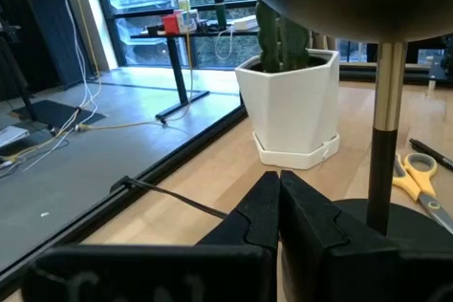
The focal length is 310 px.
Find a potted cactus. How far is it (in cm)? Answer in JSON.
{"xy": [289, 76], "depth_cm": 37.1}
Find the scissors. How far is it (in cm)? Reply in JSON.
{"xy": [412, 179], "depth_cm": 37.3}
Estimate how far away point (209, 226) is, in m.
0.344
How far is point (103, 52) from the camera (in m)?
4.509
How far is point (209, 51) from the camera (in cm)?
384.7
